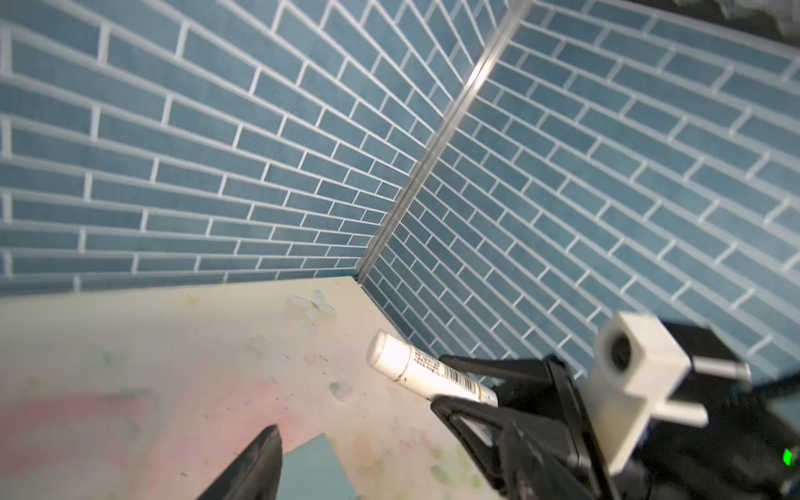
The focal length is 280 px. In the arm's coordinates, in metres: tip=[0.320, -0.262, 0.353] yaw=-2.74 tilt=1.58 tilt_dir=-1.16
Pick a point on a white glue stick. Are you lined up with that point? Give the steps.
White glue stick: at (396, 358)
Spot straight below the gripper: below the image
Error right in the image ~ 0.022 m
Error up in the image ~ 0.071 m
Image right, in the arm's axes = (cos(yaw), sin(yaw)) = (cos(-2.74), sin(-2.74)) = (-0.920, -0.391)
Image up, in the arm's axes = (-sin(yaw), cos(yaw)) = (0.391, -0.920)
Move = error right * image right + error up * image up = 0.022 * (-0.920, -0.391) + 0.071 * (0.391, -0.920) = (0.008, -0.074) m
Target = tip + move = (0.320, -0.262) + (0.008, -0.074) = (0.328, -0.336) m
Distance to move = sqrt(0.008**2 + (-0.074)**2) = 0.074 m
Lined up (within 0.02 m)? 0.074 >= 0.02, so no
